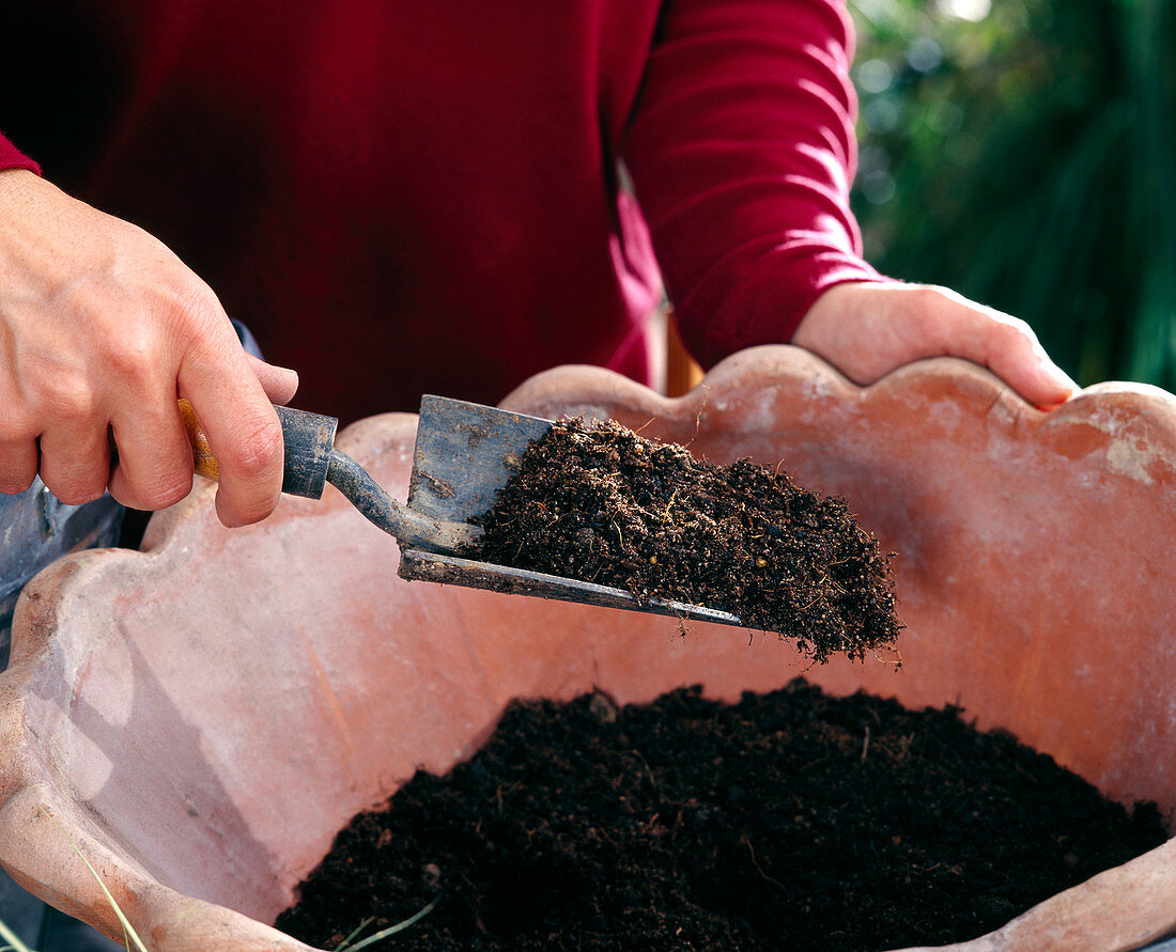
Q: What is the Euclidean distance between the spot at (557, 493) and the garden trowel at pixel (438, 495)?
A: 4.4cm
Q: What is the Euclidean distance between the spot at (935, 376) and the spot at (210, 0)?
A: 31.5cm
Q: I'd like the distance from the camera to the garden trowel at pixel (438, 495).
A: 44.5cm
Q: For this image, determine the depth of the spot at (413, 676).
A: 49.2cm
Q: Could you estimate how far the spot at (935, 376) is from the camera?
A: 46.6cm
